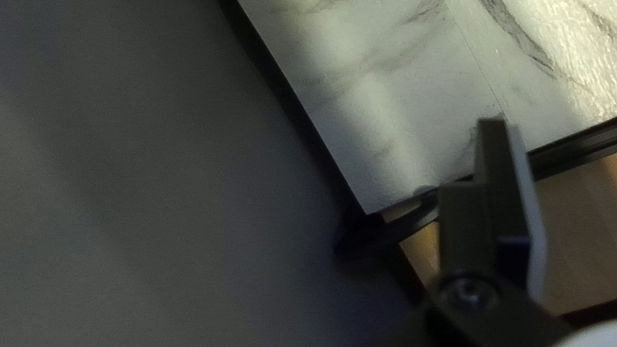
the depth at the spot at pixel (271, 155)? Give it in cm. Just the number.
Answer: 64
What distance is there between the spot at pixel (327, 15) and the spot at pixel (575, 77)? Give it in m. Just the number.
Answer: 0.20
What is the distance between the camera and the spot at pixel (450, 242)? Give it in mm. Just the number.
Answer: 122
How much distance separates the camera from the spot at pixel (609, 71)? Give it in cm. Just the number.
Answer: 54
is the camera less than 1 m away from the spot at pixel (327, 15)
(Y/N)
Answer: Y
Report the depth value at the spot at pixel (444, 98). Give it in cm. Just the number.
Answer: 60
